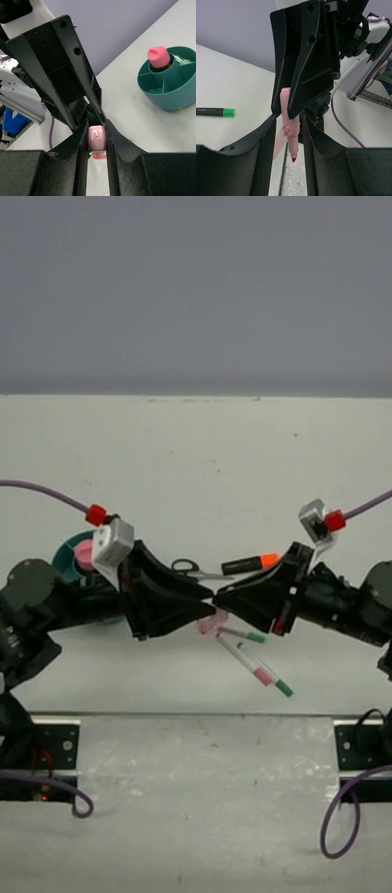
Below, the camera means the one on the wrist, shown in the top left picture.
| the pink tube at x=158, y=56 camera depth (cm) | 35.2 |
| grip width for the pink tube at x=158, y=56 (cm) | 4.1 |
